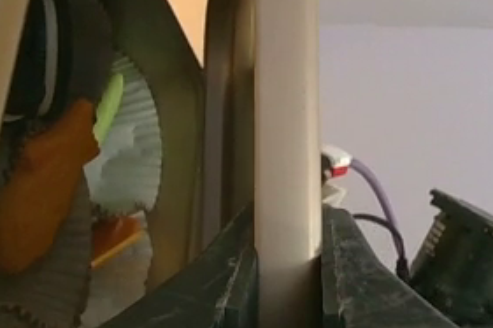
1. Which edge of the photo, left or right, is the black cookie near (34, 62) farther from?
Right.
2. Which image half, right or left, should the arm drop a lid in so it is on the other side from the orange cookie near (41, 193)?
Right.
